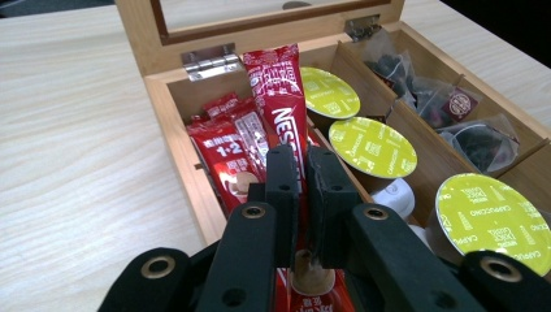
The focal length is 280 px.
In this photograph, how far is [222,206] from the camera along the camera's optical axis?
13.7 cm

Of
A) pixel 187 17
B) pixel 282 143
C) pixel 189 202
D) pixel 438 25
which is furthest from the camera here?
pixel 438 25

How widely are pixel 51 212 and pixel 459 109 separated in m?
0.30

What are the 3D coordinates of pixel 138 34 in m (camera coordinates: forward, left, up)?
(0.164, 0.080, 0.071)

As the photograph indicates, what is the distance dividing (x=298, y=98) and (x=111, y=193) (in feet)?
0.56

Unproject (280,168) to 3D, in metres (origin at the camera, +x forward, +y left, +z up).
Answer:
(0.089, -0.001, -0.004)

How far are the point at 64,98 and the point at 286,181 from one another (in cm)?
27.4

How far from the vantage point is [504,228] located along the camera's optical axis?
0.429 ft

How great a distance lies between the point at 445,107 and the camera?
208 millimetres

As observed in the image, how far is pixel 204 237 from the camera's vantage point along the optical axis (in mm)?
120

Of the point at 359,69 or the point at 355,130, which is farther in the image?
the point at 359,69

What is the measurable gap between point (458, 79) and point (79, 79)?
0.34 metres

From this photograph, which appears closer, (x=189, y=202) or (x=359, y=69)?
(x=189, y=202)

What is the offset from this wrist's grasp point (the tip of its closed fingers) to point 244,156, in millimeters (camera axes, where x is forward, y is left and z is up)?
(38, 26, 7)

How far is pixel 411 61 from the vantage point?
9.71 inches

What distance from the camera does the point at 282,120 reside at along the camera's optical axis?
10.9cm

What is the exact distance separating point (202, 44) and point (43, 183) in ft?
0.52

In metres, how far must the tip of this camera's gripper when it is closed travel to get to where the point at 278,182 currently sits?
0.03

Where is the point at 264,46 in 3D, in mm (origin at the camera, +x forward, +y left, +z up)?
(208, 8, 81)

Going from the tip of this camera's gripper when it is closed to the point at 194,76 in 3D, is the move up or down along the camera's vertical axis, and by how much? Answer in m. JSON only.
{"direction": "up", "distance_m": 0.061}

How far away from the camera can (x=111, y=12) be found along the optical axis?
35.2cm

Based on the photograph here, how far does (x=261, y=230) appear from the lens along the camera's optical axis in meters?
0.07

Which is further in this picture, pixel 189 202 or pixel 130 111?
pixel 130 111

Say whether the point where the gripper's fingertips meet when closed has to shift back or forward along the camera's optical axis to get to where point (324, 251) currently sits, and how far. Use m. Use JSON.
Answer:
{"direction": "back", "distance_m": 0.032}

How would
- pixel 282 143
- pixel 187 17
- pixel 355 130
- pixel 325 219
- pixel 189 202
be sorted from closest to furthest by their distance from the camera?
pixel 325 219
pixel 282 143
pixel 189 202
pixel 355 130
pixel 187 17

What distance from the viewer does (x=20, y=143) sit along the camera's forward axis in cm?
22.6

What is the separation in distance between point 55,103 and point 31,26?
14.0cm
